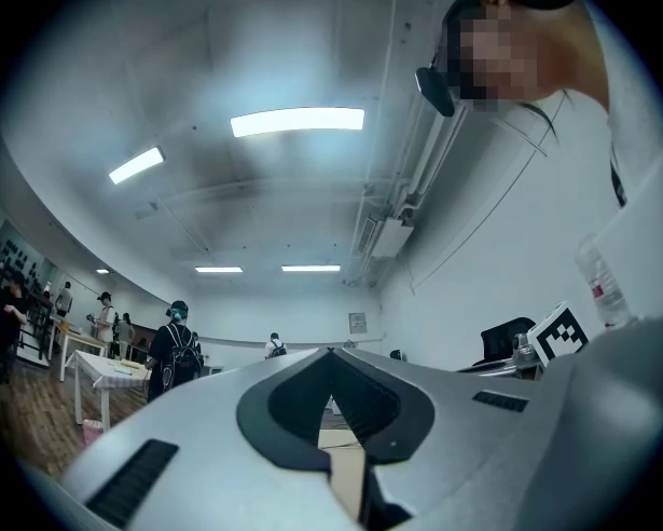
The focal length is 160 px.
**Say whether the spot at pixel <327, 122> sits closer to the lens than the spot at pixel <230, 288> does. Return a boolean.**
True

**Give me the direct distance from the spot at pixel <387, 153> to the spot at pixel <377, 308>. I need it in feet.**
13.3

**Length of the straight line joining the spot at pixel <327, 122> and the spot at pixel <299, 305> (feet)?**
14.2

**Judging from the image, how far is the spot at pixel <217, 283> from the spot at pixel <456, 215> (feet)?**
20.6

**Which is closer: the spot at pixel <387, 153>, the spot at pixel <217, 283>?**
spot at pixel <387, 153>

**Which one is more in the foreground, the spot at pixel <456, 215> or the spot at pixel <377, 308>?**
spot at pixel <456, 215>

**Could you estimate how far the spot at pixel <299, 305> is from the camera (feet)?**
15.2

